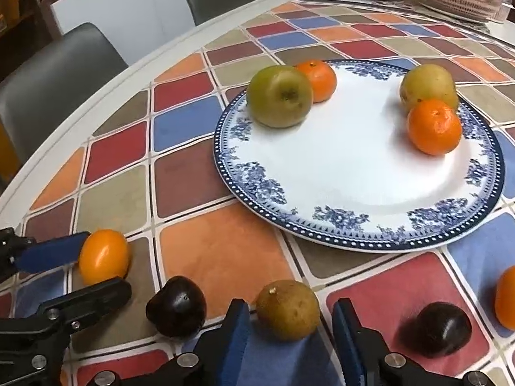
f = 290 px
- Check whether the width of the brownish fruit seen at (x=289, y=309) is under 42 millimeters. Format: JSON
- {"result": true}
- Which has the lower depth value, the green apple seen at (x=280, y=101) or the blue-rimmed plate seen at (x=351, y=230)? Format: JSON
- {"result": "blue-rimmed plate"}
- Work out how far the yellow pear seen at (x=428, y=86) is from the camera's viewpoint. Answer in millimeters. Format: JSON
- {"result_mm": 174}
